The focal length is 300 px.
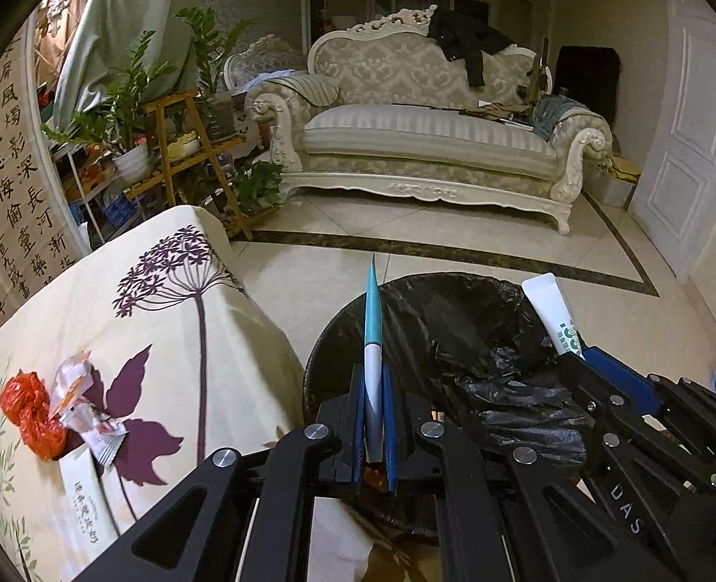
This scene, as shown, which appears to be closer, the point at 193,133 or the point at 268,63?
the point at 193,133

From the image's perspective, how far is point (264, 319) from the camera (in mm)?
261

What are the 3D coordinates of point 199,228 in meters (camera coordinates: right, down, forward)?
(-0.168, -0.066, 0.279)

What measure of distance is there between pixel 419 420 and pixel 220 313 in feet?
0.513

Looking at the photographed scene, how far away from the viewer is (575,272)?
3.698 feet

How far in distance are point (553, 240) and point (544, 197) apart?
0.752 ft

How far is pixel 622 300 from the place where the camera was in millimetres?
985

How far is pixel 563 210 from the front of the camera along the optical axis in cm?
125.7

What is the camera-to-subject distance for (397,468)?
6.6cm

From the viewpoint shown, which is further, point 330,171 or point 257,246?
point 330,171

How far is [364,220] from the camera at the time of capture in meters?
1.427

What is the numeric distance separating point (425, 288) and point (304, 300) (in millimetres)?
791

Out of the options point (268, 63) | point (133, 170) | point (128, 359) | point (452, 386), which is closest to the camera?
point (128, 359)

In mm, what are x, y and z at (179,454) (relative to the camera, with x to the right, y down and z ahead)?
(-96, 85, 119)

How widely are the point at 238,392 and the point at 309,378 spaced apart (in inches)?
3.79

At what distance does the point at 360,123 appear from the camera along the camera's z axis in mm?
1231

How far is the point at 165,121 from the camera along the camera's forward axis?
79.8 centimetres

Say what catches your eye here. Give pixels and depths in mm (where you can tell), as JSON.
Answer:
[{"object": "wooden plant stand", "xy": [190, 144], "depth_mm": 928}, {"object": "cream carved sofa", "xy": [433, 134], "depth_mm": 1176}, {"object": "thin teal-and-white tube", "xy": [372, 333], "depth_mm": 132}, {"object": "white panelled door", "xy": [684, 134]}, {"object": "black garment", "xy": [471, 47]}, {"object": "table", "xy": [176, 323], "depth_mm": 184}]
